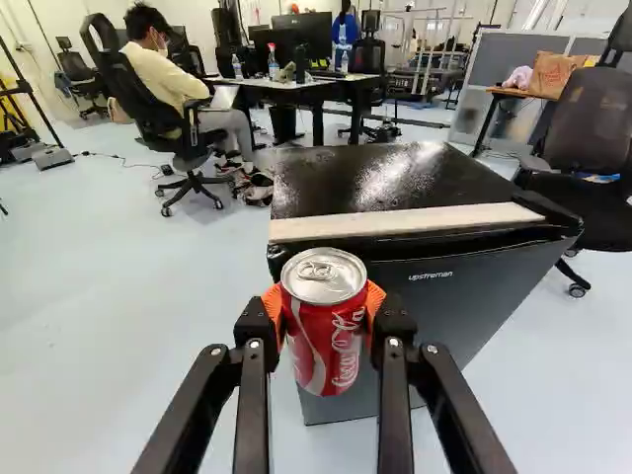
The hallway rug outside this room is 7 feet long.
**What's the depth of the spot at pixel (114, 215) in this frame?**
1.9 m.

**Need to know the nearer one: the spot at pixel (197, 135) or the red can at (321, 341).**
Closer: the red can at (321, 341)

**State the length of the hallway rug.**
7 feet

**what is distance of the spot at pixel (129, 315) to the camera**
Looks like 1.2 m.

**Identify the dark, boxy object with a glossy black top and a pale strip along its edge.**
It is a small Upstreman mini fridge.

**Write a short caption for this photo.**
A gripper holds a can of Coca-Cola in front of a mini fridge in a busy workspace.

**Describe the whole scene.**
A two-jawed gripper holds up a red Coca-Cola can in front of a small dark fridge on a pale floor. Behind it is a workspace with desks, monitors, bottles and office chairs. A person in a pale yellow top and a face mask sits on a chair at the left.

